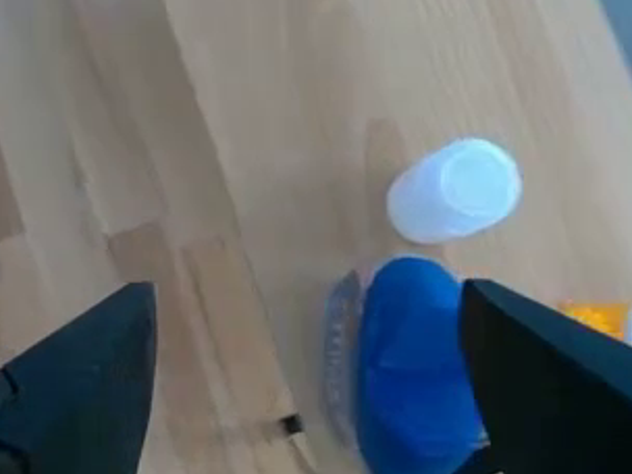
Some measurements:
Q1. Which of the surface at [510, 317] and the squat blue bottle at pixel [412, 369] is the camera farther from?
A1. The squat blue bottle at pixel [412, 369]

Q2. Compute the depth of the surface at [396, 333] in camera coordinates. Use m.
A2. 0.203m

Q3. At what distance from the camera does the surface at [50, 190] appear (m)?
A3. 0.411m

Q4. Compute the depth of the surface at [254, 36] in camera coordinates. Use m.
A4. 0.292m

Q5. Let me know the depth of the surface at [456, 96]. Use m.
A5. 0.306m

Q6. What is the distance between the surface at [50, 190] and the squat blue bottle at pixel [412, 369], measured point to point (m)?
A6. 0.295m

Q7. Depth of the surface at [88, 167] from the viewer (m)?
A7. 0.416m

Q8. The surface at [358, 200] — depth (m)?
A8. 0.294m

